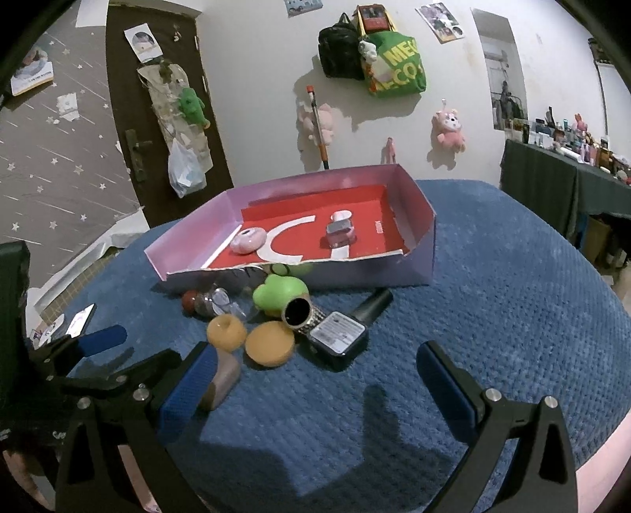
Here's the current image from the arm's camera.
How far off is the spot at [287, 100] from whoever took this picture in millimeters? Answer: 1157
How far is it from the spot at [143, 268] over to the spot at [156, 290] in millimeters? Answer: 137
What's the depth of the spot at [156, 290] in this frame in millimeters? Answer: 300
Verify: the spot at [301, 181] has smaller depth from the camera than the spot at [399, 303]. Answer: No
